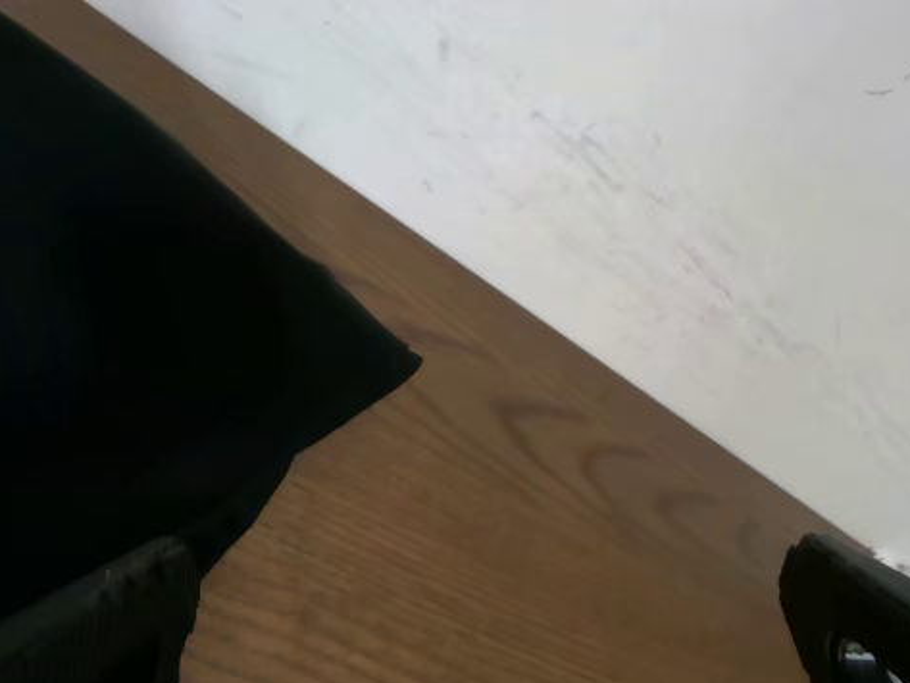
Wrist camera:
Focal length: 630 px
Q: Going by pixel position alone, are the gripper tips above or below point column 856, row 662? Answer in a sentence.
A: The gripper tips appear above point column 856, row 662 in the image.
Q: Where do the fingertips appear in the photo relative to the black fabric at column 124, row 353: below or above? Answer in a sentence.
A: In the photo, the fingertips are below the black fabric at column 124, row 353.
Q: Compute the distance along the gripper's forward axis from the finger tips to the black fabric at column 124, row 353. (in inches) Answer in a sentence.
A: Depth-wise, along the approach, the black fabric at column 124, row 353 lies in front of the fingers by 5.7 inches.
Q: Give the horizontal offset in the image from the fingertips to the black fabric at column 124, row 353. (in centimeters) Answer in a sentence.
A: Lining my fingers up with the black fabric at column 124, row 353 takes a sideways move of 14.4 centimeters left.
